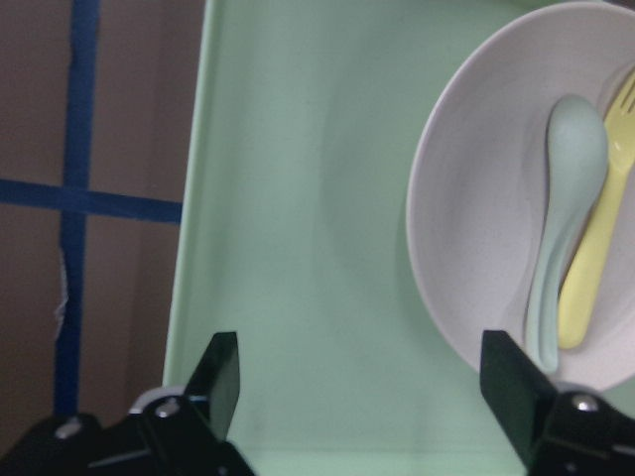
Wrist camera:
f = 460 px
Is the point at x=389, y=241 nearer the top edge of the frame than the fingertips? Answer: yes
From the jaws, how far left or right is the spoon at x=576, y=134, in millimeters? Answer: 105 right
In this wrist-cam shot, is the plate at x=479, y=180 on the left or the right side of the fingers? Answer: right
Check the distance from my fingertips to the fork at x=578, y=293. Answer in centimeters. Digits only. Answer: 14.3
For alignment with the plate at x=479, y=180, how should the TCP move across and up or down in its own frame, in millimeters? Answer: 60 right; 51 up
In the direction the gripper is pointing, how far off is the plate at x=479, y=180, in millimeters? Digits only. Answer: 76
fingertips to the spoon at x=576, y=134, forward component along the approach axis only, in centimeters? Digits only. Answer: 7.9
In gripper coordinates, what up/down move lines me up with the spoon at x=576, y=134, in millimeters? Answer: 73 up
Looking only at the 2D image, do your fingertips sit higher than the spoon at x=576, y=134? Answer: no
